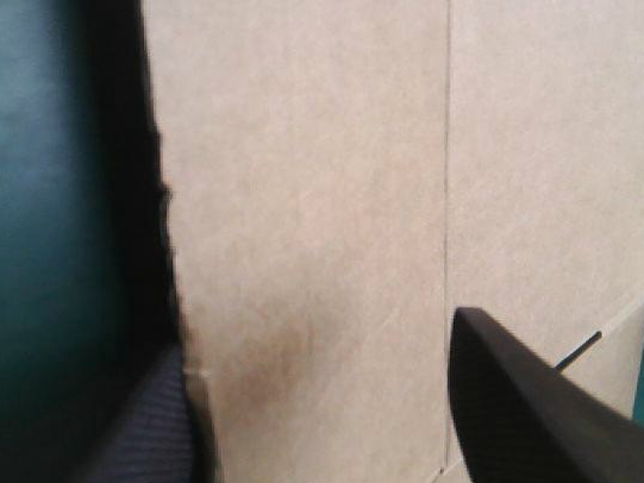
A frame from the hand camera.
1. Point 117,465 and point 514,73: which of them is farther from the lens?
Point 514,73
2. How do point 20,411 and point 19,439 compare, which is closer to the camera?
Point 19,439
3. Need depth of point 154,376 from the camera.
3.6 inches
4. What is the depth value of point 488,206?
7.3 inches
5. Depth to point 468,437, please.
4.3 inches
